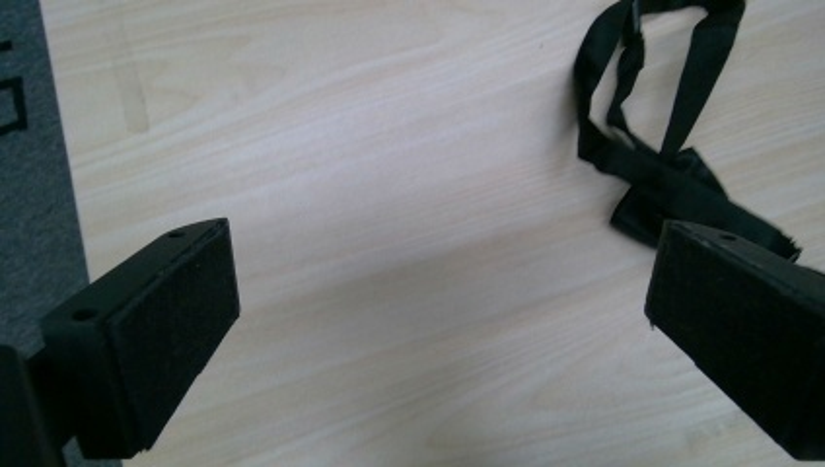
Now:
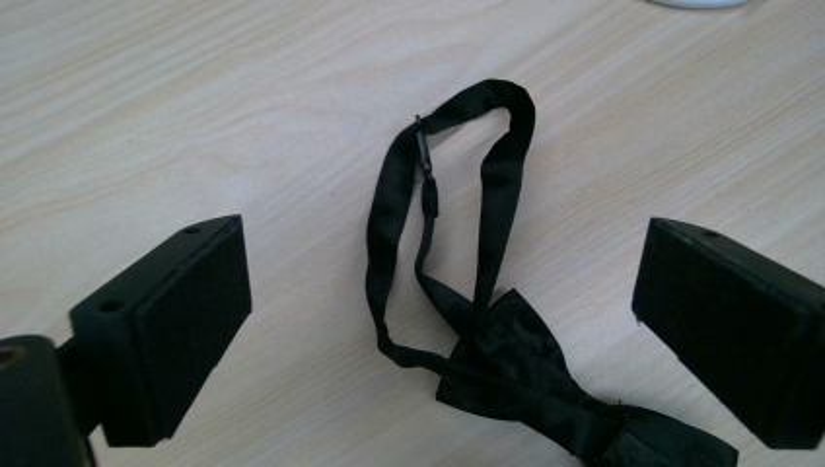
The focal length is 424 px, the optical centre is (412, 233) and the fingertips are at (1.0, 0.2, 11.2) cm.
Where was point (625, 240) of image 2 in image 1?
[792, 135]
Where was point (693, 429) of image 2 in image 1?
out of view
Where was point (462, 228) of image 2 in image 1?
[649, 95]
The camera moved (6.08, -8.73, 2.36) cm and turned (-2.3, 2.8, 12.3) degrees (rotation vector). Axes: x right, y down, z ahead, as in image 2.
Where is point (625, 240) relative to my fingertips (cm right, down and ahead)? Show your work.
Match in image 1: (792, 135)
Lens distortion: small
Corrected for the turn = (792, 135) rotated by (2.3, -2.8, -12.3) degrees = (731, 46)
Parallax in y = 46 - 240 = -194 px
Pixels from centre = 46 - 233 = -187 px
Depth = (focal length × move down - pixels from centre × move ahead) / parallax = (424 × (-8.73) - (-187) × 2.36) / (-194) = (-3701.52 - (-441.32)) / (-194) = -3260.2 / (-194) = 16.8 cm
Right of the camera = (x - centre x) × depth / focal length = (625 - 412) × 16.8 / 424 = 8.4 cm
Down from the camera = (y - centre y) × depth / focal length = (240 - 233) × 16.8 / 424 = 0.3 cm
Offset = (right, down, depth) - fingertips = (8.4, 0.3, 16.8) - (1.0, 0.2, 11.2) = (7.4, 0.1, 5.6) cm
Between the fingers? no
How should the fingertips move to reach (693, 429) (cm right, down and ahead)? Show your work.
Match in image 1: out of view, so can't triangulate
Estimated depth ≈ 13.4 cm
Right of the camera = (x - centre x) × depth / focal length = (693 - 412) × 13.4 / 424 = 8.9 cm
Down from the camera = (y - centre y) × depth / focal length = (429 - 233) × 13.4 / 424 = 6.2 cm
Offset = (right, down, depth) - fingertips = (8.9, 6.2, 13.4) - (1.0, 0.2, 11.2) = (7.9, 6.0, 2.2) cm
Between the fingers? no
